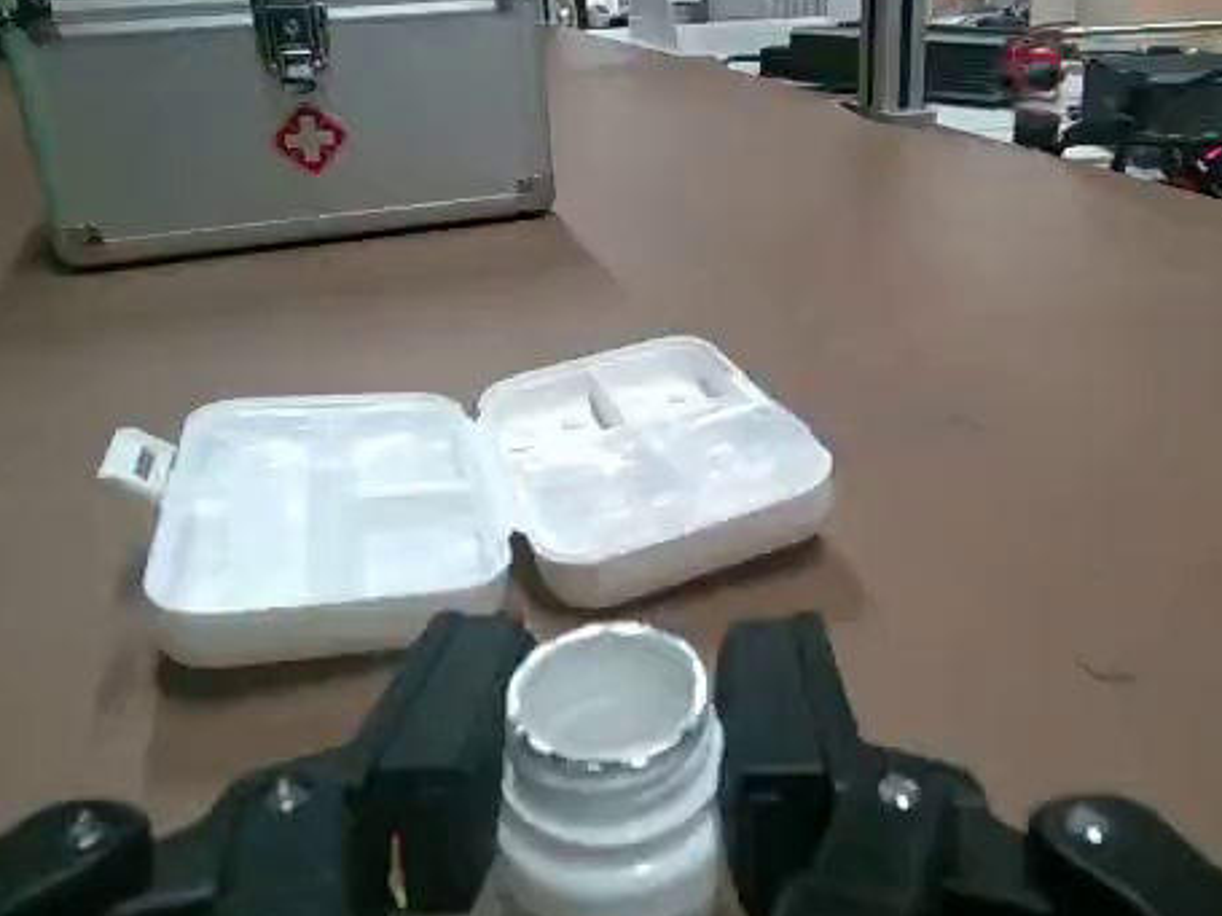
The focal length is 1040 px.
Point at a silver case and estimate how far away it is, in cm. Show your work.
Location: (151, 84)
Opposite edges: (15, 90), (543, 25)
Span in the image = √((543 − 15)² + (90 − 25)²) = 532 px
Real span ≈ 24.5 cm
Distance = focal length × real span / span in the image = 1040 × 24.5 / 532 = 47.9 cm
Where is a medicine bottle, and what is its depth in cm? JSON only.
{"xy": [602, 769], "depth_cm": 11.4}
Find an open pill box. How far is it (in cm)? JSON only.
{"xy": [468, 490], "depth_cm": 26.4}
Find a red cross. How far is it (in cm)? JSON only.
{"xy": [307, 138], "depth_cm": 51.3}
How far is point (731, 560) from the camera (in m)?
0.240
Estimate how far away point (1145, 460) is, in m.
0.295
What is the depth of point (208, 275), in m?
0.496
